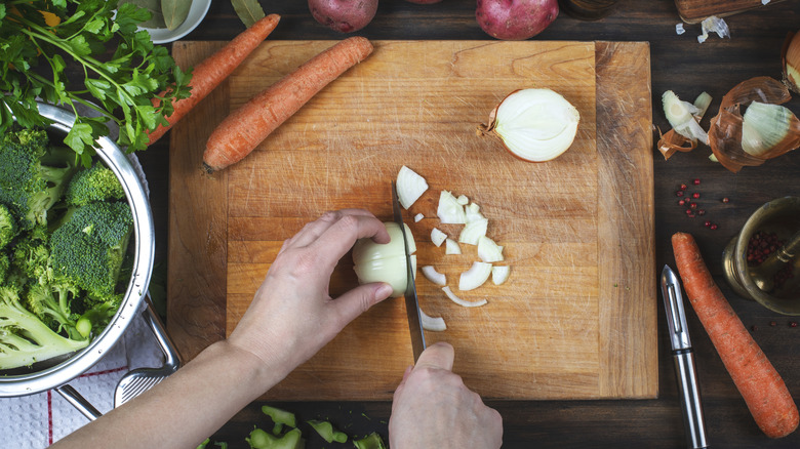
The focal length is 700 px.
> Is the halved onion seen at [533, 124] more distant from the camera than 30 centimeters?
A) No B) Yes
B) Yes
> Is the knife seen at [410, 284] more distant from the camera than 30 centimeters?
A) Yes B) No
A) Yes
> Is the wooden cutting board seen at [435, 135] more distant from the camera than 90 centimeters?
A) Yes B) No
B) No
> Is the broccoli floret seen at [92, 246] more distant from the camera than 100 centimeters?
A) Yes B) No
B) No
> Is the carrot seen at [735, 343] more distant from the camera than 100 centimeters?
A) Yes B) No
B) No
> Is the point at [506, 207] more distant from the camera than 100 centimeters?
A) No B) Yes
A) No
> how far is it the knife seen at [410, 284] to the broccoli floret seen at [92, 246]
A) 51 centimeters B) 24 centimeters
B) 24 centimeters
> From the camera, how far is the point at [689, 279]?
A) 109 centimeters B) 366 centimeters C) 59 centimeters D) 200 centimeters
C) 59 centimeters
